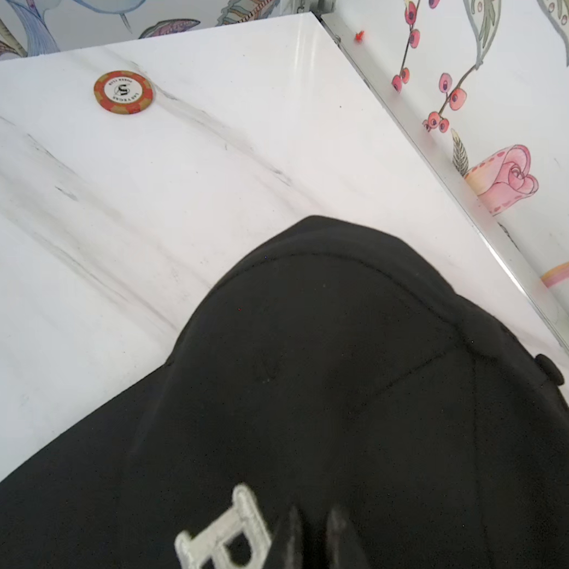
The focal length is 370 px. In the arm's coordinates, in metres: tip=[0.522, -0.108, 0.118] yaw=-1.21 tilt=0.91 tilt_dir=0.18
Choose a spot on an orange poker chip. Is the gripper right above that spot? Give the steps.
Orange poker chip: at (123, 89)
Going straight down, the gripper lands at: (317, 527)
Gap right in the picture ≈ -0.124 m
Gap up in the picture ≈ 0.265 m
Picture right, in the arm's axes = (cos(yaw), sin(yaw)) = (cos(-1.21), sin(-1.21)) = (0.353, -0.936)
Picture up, in the arm's axes = (-sin(yaw), cos(yaw)) = (0.936, 0.353)
Move = gap right · picture right + gap up · picture up = -0.124 · (0.353, -0.936) + 0.265 · (0.936, 0.353) = (0.204, 0.210) m
New position = tip + move = (0.522, -0.108) + (0.204, 0.210) = (0.726, 0.102) m
Length of the move = √(0.204² + 0.210²) = 0.293 m
Lined up (within 0.02 m)? 0.293 ≥ 0.02, so no
